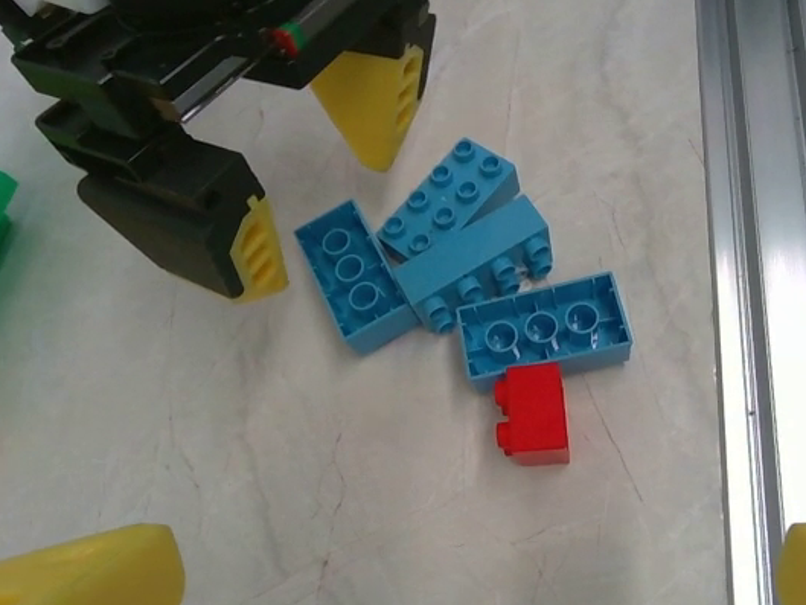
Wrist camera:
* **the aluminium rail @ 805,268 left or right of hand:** right
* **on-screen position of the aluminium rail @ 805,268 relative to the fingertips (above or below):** above
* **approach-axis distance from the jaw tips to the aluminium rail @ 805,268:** 164 millimeters
